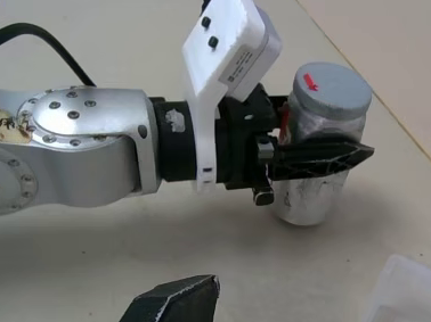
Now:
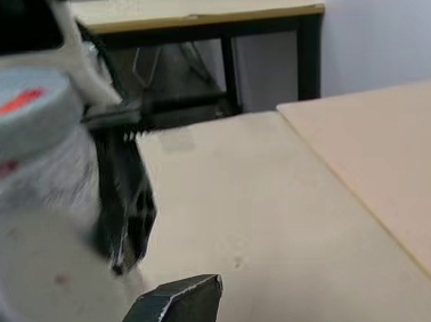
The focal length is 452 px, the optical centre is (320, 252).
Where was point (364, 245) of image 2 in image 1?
hidden
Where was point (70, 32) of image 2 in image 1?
out of view
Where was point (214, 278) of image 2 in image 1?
on the gripper
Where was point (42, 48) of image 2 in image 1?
out of view
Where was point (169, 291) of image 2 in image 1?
on the gripper
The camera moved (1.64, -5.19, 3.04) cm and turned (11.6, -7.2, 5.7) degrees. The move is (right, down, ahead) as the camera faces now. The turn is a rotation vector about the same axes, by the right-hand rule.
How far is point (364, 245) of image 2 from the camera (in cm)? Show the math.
Same point in image 1: hidden, so can't triangulate
Depth ≈ 43.7 cm
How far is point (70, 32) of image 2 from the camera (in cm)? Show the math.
Same point in image 1: out of view, so can't triangulate
Depth ≈ 14.7 cm
